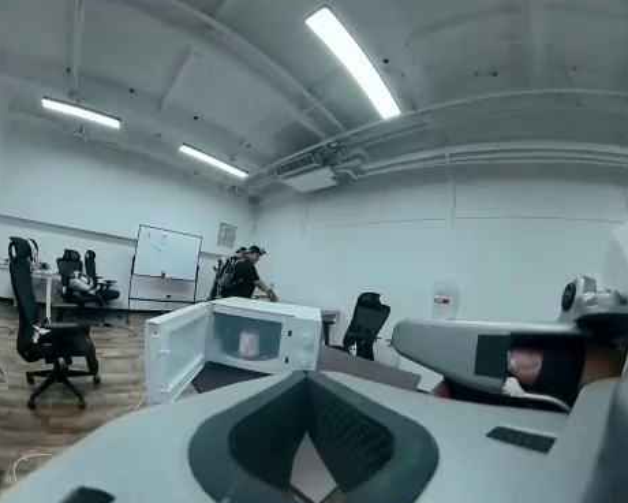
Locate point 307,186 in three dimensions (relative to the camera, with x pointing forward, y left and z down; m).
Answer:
(3.793, 0.109, -1.215)

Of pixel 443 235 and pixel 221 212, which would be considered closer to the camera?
pixel 443 235

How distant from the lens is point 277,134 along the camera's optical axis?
3.255m

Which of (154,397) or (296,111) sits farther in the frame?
(296,111)

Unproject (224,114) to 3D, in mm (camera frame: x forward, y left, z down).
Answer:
(2761, 1350, -2160)

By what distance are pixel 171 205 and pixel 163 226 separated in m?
0.462

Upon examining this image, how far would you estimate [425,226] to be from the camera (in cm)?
270.3

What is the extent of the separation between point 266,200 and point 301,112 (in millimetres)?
2880

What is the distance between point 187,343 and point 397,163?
3002mm

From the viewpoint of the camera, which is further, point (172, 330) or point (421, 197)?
point (421, 197)

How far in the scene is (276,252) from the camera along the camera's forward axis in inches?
175.87

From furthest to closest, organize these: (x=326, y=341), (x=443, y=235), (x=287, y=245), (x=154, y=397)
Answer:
(x=287, y=245) → (x=443, y=235) → (x=326, y=341) → (x=154, y=397)

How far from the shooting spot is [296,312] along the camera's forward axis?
801 millimetres

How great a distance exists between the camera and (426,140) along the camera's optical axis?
101.74 inches

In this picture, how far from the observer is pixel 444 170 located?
105.02 inches

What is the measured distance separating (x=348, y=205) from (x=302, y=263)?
136.9cm

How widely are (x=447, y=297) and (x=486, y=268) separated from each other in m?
0.609

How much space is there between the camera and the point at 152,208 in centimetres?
341.6

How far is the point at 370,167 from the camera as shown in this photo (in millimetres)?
2770

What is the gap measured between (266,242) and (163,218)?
2308mm

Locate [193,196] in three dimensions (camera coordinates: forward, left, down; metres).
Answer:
(4.052, 2.608, -1.249)

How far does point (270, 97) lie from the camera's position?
230.9 cm

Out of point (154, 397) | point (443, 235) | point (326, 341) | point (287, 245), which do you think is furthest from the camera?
point (287, 245)
